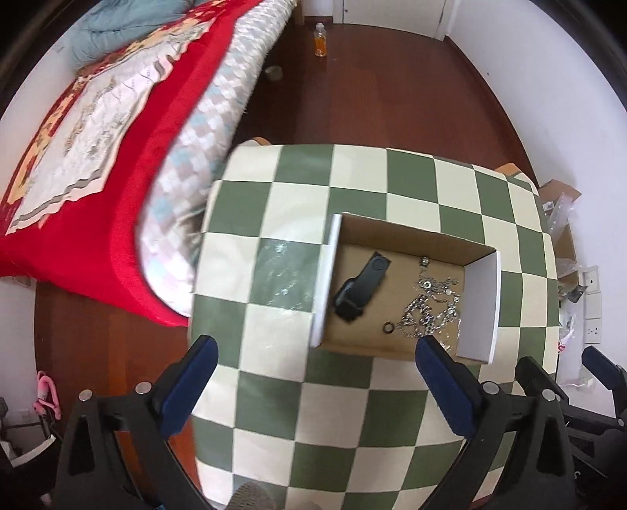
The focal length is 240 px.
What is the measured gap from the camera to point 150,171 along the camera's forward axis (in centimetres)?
27.3

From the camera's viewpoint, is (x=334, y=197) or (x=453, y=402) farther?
(x=334, y=197)

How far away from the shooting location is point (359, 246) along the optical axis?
0.915ft

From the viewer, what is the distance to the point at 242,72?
396mm

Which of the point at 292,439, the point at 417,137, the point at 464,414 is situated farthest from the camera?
the point at 417,137

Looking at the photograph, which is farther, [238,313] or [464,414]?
[238,313]

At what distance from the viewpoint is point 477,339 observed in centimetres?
21.2

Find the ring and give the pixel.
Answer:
(388, 326)

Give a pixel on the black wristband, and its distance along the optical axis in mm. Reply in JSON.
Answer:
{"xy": [359, 287], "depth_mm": 221}

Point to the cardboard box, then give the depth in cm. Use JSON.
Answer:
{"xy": [408, 232], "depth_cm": 22.0}

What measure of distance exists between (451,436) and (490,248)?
0.244m

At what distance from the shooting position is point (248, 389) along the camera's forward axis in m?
0.247

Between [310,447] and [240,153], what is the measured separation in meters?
0.411

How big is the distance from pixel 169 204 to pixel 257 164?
5.52 inches

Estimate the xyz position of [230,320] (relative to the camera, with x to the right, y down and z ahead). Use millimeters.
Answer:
(-101, 64, 267)

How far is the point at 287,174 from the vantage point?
307mm

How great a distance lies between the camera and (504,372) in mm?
234

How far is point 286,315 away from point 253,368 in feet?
0.243

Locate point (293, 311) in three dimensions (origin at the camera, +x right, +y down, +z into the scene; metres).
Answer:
(-0.024, 0.051, 0.267)

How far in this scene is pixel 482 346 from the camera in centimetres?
19.9
